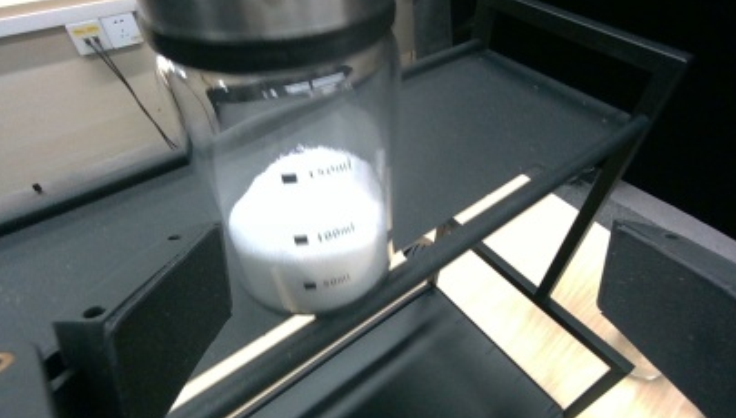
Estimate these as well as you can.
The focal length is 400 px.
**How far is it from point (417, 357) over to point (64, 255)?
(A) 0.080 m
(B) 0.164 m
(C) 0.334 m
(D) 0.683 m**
C

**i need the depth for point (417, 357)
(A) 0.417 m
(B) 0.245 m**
A

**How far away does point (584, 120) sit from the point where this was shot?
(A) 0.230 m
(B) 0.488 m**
A

